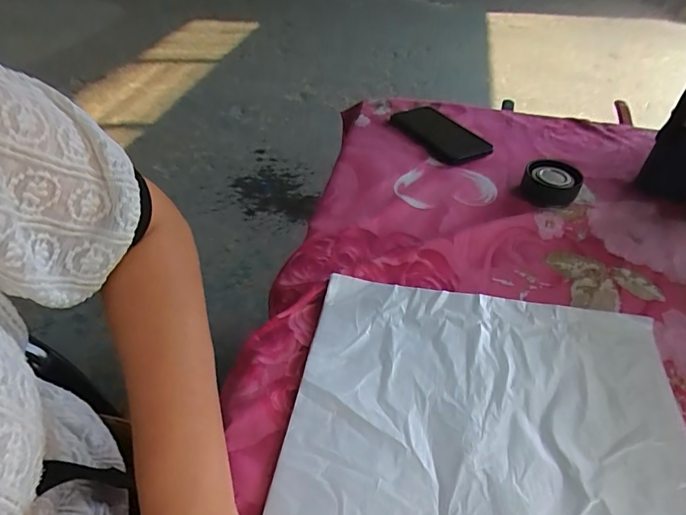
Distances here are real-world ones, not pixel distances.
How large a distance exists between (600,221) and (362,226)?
276 mm

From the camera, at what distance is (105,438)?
41.1cm

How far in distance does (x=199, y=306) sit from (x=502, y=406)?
0.815ft

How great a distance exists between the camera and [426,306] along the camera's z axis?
43.1cm

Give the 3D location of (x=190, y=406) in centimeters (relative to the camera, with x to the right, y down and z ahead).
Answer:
(-9.5, 9.2, 28.3)

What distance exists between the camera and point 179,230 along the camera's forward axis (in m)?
0.34

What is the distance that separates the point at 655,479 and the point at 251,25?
6.292ft

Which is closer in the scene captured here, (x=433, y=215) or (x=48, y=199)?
(x=48, y=199)

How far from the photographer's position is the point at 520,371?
0.39 metres

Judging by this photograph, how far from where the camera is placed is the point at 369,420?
355mm

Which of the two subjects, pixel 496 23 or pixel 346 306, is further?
pixel 496 23

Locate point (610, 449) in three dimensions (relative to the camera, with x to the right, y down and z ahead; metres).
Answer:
(0.200, 0.143, 0.340)

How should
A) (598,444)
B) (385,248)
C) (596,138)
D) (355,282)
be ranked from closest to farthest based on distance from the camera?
(598,444) < (355,282) < (385,248) < (596,138)

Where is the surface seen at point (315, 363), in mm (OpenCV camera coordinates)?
(-23, 90, 388)

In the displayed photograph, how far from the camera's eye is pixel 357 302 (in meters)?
0.43

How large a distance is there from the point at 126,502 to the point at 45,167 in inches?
11.60

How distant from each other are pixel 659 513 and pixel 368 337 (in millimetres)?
241

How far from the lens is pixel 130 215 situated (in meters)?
0.29

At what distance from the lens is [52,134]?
25.3cm

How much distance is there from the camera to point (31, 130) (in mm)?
242

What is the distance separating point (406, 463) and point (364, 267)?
0.636ft

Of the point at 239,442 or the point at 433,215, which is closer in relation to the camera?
the point at 239,442

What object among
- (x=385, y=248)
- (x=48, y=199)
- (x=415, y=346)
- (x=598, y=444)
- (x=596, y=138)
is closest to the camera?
(x=48, y=199)
